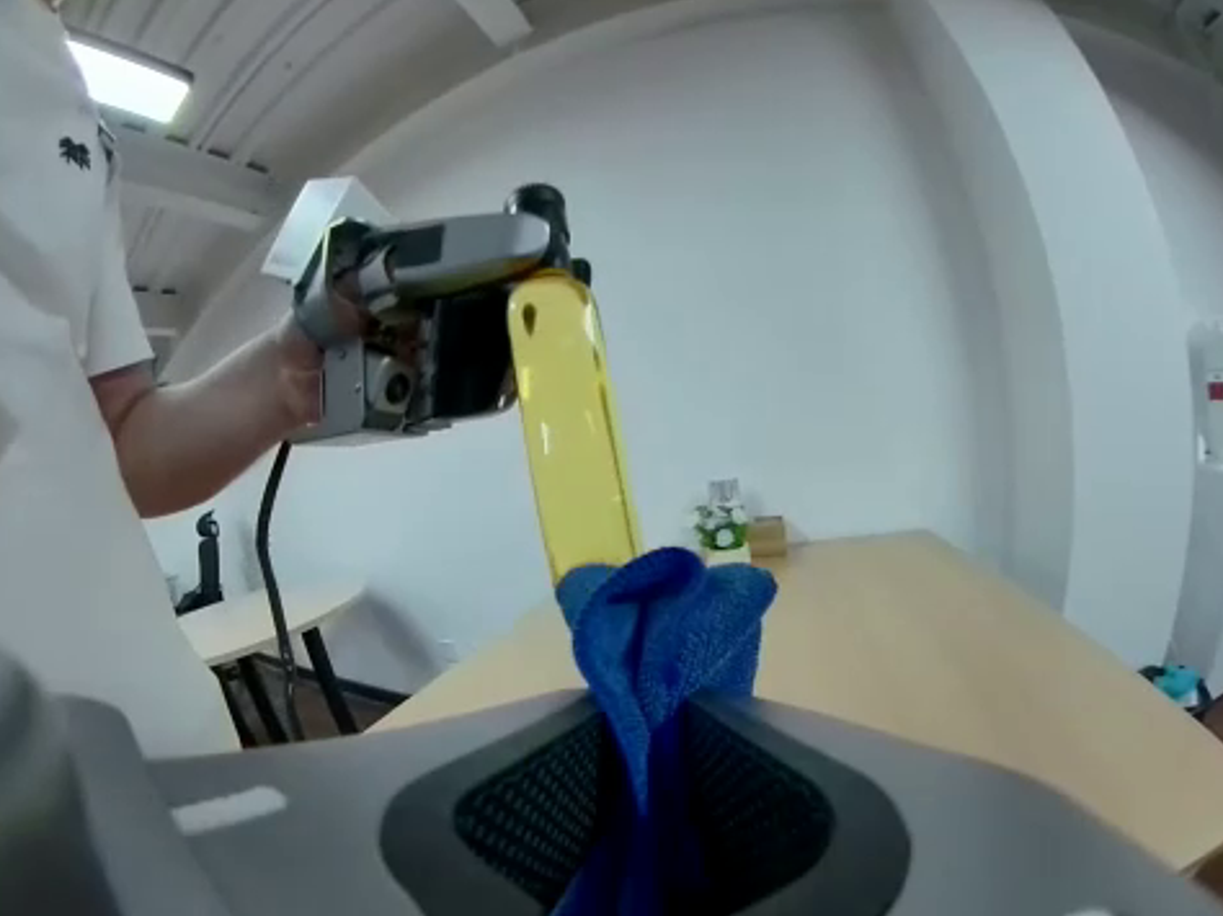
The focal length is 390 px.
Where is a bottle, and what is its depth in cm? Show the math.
Pixel: (568, 427)
Edge pixels: (526, 430), (615, 414)
Size in pixels = √((615 - 526)² + (430 - 414)²) = 90 px
Physical size ≈ 3.7 cm
Distance = focal length × physical size / size in pixels = 390 × 3.7 / 90 = 16.0 cm
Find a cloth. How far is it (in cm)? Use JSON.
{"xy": [651, 672], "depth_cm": 9.8}
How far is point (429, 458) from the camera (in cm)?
130.5
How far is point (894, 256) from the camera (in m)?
0.853
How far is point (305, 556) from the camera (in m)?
1.644
